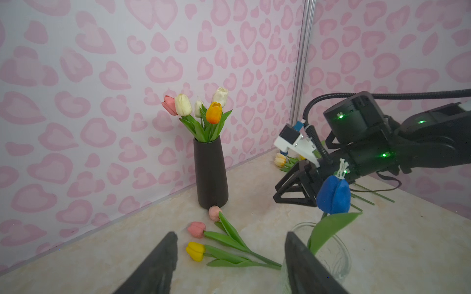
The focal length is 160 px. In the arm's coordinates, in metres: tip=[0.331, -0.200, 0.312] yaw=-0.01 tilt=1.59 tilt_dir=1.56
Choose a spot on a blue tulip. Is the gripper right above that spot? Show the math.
Blue tulip: at (334, 195)
Where the gripper would land: below the picture
Offset right in the picture ~ 0.131 m
Offset up in the picture ~ 0.095 m
Picture right, in the arm's axes = (cos(yaw), sin(yaw)) = (cos(-0.01), sin(-0.01)) = (1.000, -0.010)
Picture up, in the arm's axes = (-sin(yaw), cos(yaw)) = (0.010, 1.000)
Move = offset right * picture right + offset up * picture up = 0.131 * (1.000, -0.010) + 0.095 * (0.010, 1.000) = (0.132, 0.094) m
New position = tip + move = (0.331, -0.200) + (0.132, 0.094) = (0.463, -0.106) m
Length of the move = sqrt(0.132**2 + 0.094**2) = 0.162 m
Lined up (within 0.02 m)? 0.162 >= 0.02, so no
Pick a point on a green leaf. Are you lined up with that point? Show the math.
Green leaf: at (229, 229)
Where the gripper would land: below the picture
Offset right in the picture ~ -0.004 m
Offset up in the picture ~ 0.230 m
Picture right, in the arm's axes = (cos(yaw), sin(yaw)) = (cos(-0.01), sin(-0.01)) = (1.000, -0.010)
Picture up, in the arm's axes = (-sin(yaw), cos(yaw)) = (0.010, 1.000)
Move = offset right * picture right + offset up * picture up = -0.004 * (1.000, -0.010) + 0.230 * (0.010, 1.000) = (-0.002, 0.230) m
New position = tip + move = (0.331, -0.200) + (-0.002, 0.230) = (0.329, 0.030) m
Length of the move = sqrt((-0.002)**2 + 0.230**2) = 0.230 m
Lined up (within 0.02 m)? 0.230 >= 0.02, so no
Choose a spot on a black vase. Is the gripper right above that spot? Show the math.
Black vase: at (210, 166)
Where the gripper would land: below the picture
Offset right in the picture ~ -0.052 m
Offset up in the picture ~ 0.311 m
Picture right, in the arm's axes = (cos(yaw), sin(yaw)) = (cos(-0.01), sin(-0.01)) = (1.000, -0.010)
Picture up, in the arm's axes = (-sin(yaw), cos(yaw)) = (0.010, 1.000)
Move = offset right * picture right + offset up * picture up = -0.052 * (1.000, -0.010) + 0.311 * (0.010, 1.000) = (-0.049, 0.312) m
New position = tip + move = (0.331, -0.200) + (-0.049, 0.312) = (0.282, 0.112) m
Length of the move = sqrt((-0.049)**2 + 0.312**2) = 0.316 m
Lined up (within 0.02 m)? 0.316 >= 0.02, so no
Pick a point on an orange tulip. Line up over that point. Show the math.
Orange tulip: at (215, 110)
Where the gripper would land: below the picture
Offset right in the picture ~ -0.025 m
Offset up in the picture ~ 0.264 m
Picture right, in the arm's axes = (cos(yaw), sin(yaw)) = (cos(-0.01), sin(-0.01)) = (1.000, -0.010)
Picture up, in the arm's axes = (-sin(yaw), cos(yaw)) = (0.010, 1.000)
Move = offset right * picture right + offset up * picture up = -0.025 * (1.000, -0.010) + 0.264 * (0.010, 1.000) = (-0.022, 0.264) m
New position = tip + move = (0.331, -0.200) + (-0.022, 0.264) = (0.309, 0.064) m
Length of the move = sqrt((-0.022)**2 + 0.264**2) = 0.265 m
Lined up before moving (within 0.02 m)? 0.265 >= 0.02, so no
